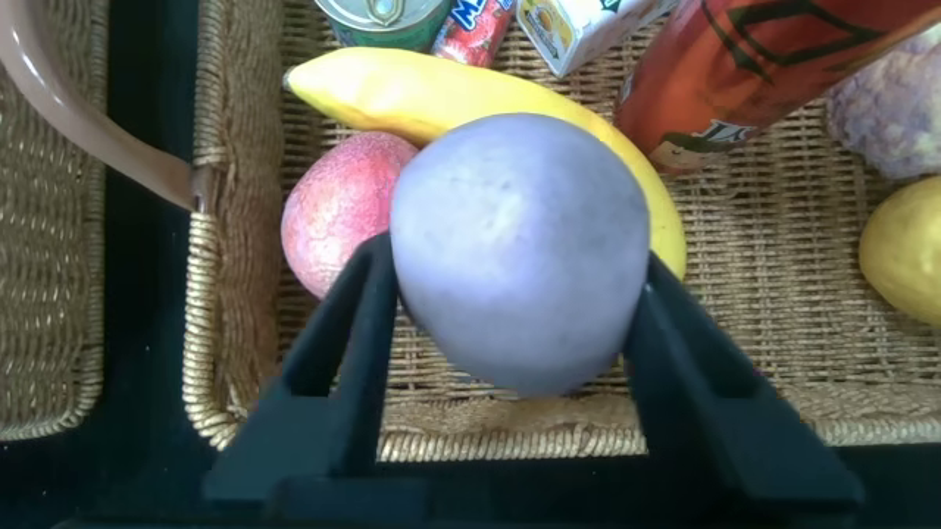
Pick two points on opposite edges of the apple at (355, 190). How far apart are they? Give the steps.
Physical span ≈ 6.3 cm
Opposite edges: (288, 262), (403, 140)
Span in the image = √((403 - 288)² + (262 - 140)²) = 168 px
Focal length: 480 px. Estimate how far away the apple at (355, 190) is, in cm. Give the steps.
Distance = focal length · physical span / span in the image = 480 · 6.3 / 168 = 18.0 cm
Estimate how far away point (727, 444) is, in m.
0.078
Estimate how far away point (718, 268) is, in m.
0.233
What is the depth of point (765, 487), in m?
0.071
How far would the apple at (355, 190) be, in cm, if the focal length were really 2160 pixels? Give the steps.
Distance = focal length · physical span / span in the image = 2160 · 6.3 / 168 = 81.0 cm
